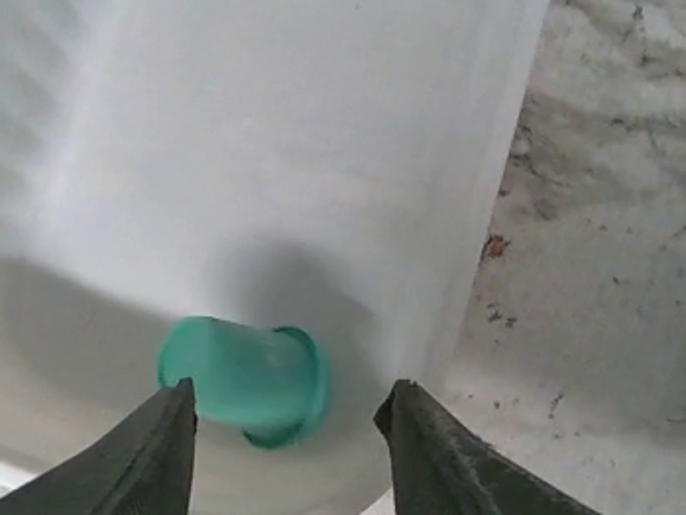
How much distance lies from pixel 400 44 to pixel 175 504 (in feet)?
0.59

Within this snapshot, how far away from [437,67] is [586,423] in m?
0.12

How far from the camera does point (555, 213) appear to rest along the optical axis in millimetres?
245

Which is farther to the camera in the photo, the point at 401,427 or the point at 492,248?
the point at 492,248

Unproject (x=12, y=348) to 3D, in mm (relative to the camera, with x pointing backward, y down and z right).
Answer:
(-252, 31, -111)

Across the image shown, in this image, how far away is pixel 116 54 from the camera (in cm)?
27.0

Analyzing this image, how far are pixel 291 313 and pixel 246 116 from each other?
6.8 centimetres

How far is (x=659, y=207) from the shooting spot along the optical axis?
242 millimetres

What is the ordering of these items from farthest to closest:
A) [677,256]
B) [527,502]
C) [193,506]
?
[677,256] > [193,506] > [527,502]

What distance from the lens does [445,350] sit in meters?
0.17

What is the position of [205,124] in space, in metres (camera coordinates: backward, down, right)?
(-0.261, -0.044, -0.046)

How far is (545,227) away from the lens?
245 mm

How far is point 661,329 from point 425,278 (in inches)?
2.82

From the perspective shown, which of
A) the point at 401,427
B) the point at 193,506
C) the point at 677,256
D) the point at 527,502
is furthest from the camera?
the point at 677,256

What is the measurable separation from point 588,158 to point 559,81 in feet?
0.09

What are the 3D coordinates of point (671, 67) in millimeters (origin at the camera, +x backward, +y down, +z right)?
(-252, -59, 103)

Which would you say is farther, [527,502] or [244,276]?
[244,276]

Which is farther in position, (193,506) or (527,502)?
(193,506)

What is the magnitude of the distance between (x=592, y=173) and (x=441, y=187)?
4.7 centimetres

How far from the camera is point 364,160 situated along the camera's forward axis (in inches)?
9.90

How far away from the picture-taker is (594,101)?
252 millimetres

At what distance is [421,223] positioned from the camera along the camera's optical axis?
245 mm

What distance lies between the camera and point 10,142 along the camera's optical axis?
9.79 inches
